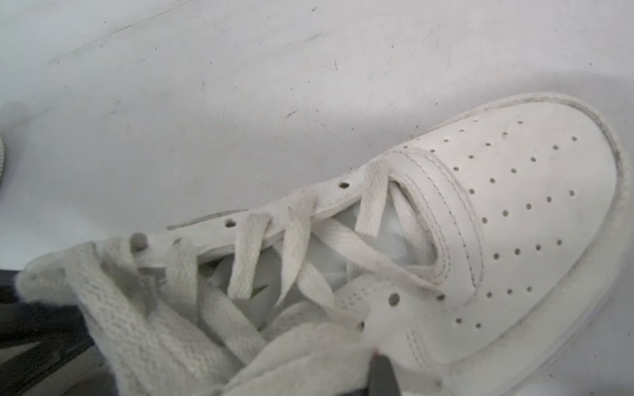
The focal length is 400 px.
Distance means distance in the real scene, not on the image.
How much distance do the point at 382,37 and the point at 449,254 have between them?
147 millimetres

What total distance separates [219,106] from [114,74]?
0.111 m

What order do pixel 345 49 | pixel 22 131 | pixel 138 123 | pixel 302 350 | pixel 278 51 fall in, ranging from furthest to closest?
pixel 22 131, pixel 138 123, pixel 278 51, pixel 345 49, pixel 302 350

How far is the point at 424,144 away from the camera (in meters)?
0.151

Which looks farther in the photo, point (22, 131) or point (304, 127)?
point (22, 131)

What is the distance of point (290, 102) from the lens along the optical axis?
0.809 feet

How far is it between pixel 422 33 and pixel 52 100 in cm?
30.0

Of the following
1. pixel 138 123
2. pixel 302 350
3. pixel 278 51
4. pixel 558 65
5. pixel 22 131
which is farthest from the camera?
pixel 22 131

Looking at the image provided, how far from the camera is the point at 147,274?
0.416 ft

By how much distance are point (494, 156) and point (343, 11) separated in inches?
6.10

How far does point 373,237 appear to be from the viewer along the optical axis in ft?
0.458

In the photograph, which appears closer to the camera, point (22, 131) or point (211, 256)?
point (211, 256)

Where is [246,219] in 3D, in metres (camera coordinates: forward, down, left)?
(0.136, 0.006, 0.022)

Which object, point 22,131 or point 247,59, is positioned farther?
point 22,131

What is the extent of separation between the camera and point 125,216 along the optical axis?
27.6 cm

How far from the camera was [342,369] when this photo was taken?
9.1 cm

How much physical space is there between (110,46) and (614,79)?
355 mm

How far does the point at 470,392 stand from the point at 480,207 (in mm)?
59

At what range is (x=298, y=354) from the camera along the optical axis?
100 mm

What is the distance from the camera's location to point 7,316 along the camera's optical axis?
0.442 ft

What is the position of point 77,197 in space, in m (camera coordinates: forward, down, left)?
(0.299, -0.003, 0.163)

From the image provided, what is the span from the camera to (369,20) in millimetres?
239

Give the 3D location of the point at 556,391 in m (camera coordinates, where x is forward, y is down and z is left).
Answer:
(0.157, 0.072, -0.097)
